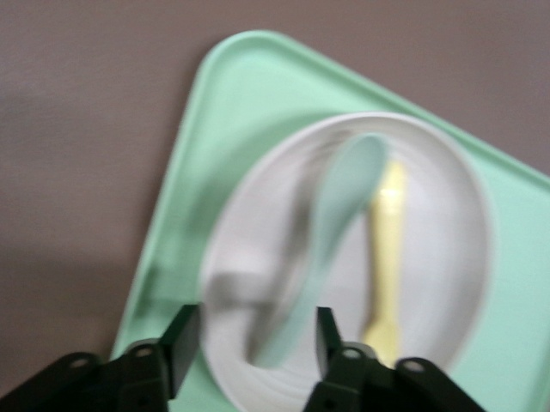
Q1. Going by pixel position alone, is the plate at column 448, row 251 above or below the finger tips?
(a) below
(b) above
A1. b

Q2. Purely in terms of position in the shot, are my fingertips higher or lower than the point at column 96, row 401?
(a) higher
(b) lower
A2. a

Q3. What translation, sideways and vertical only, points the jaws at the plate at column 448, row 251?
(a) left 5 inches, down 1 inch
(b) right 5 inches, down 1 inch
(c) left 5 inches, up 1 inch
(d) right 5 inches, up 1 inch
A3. d

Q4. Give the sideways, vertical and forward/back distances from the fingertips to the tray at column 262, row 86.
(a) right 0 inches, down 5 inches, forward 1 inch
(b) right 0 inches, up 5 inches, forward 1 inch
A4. b

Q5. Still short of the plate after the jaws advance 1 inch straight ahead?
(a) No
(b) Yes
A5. b

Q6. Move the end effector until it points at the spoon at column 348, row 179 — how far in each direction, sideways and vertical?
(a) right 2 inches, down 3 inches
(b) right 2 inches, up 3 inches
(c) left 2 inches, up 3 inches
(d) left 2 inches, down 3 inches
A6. b

